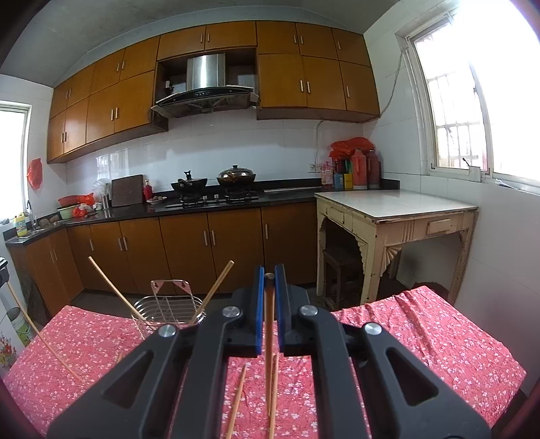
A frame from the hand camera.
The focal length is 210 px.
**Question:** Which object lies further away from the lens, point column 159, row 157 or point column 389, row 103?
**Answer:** point column 159, row 157

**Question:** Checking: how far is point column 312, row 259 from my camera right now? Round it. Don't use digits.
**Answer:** five feet

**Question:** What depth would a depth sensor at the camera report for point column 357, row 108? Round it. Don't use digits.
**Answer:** five feet

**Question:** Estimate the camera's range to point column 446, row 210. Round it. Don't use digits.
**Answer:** two feet

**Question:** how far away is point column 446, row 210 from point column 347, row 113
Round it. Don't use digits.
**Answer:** four feet

